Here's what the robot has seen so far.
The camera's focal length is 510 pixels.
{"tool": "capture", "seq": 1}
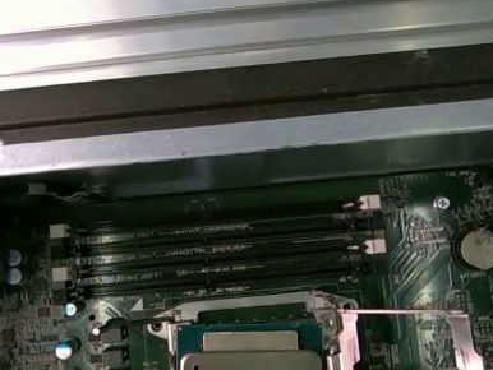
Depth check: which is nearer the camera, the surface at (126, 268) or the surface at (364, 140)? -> the surface at (364, 140)
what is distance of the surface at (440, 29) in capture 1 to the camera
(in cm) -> approximately 29 cm
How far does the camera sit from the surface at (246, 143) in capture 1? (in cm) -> approximately 11 cm
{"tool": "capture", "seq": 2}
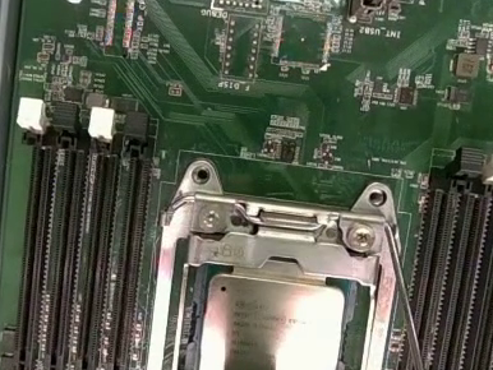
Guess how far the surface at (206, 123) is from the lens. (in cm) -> approximately 16 cm
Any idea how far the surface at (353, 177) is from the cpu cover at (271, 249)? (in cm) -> approximately 3 cm
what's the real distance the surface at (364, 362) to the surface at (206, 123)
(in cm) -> approximately 9 cm
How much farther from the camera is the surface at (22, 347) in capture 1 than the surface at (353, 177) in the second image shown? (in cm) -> 8 cm
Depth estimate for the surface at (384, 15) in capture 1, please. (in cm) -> approximately 29 cm
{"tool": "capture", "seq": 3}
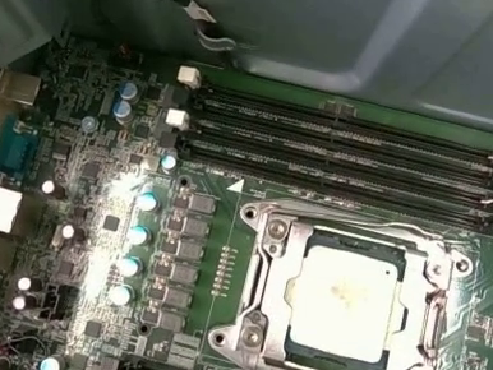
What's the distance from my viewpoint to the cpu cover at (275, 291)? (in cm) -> approximately 21 cm
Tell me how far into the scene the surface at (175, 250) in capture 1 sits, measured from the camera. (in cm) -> approximately 25 cm
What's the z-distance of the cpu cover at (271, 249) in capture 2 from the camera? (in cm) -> approximately 16 cm
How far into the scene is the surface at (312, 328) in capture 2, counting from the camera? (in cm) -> approximately 16 cm
